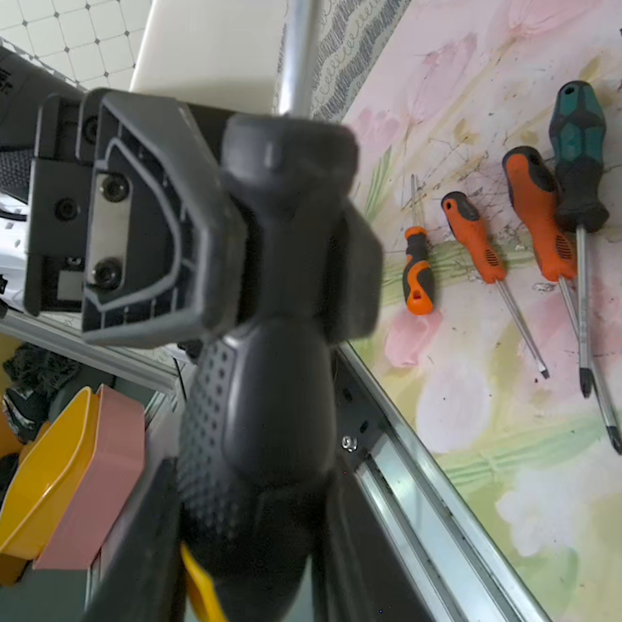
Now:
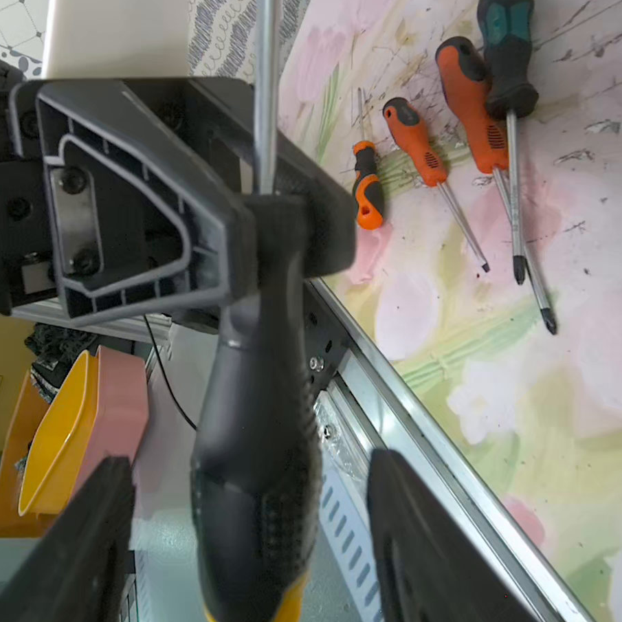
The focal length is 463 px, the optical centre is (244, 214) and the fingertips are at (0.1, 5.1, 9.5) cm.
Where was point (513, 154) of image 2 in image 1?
[582, 267]
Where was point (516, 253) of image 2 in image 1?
[582, 366]
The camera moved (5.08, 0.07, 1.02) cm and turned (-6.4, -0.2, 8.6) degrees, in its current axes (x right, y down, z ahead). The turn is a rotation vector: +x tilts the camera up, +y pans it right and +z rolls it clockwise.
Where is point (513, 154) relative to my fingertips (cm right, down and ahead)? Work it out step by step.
Match in image 1: (582, 267)
Lens distortion: small
Without the rotation = (582, 267) rotated by (6.4, 0.2, -8.6) degrees = (585, 164)
Parallax in x = 585 − 513 = 72 px
Pixels from centre = 585 − 244 = 341 px
Depth = (focal length × move right − pixels from centre × move ahead) ÷ parallax = (463 × 5.08 − 341 × 1.02) ÷ 72 = (2352.04 − 347.82) ÷ 72 = 2004.22 ÷ 72 = 27.8 cm
Right of the camera ≈ 16.2 cm
Down from the camera ≈ -3.3 cm
Offset = (right, down, depth) − fingertips = (16.2, -3.3, 27.8) − (0.1, 5.1, 9.5) = (16.1, -8.4, 18.3) cm
Between the fingers? no
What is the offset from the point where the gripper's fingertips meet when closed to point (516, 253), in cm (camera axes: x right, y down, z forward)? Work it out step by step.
Match in image 1: (582, 366)
Lens distortion: small
Without the rotation = (582, 366) rotated by (6.4, 0.2, -8.6) degrees = (591, 260)
Parallax in x = 591 − 516 = 75 px
Pixels from centre = 591 − 244 = 347 px
Depth = (focal length × move right − pixels from centre × move ahead) ÷ parallax = (463 × 5.08 − 347 × 1.02) ÷ 75 = (2352.04 − 353.94) ÷ 75 = 1998.1 ÷ 75 = 26.6 cm
Right of the camera = (x − centre x) × depth ÷ focal length = (516 − 244) × 26.6 ÷ 463 = 15.6 cm
Down from the camera = (y − centre y) × depth ÷ focal length = (253 − 214) × 26.6 ÷ 463 = 2.2 cm
Offset = (right, down, depth) − fingertips = (15.6, 2.2, 26.6) − (0.1, 5.1, 9.5) = (15.5, -2.9, 17.1) cm
Between the fingers? no
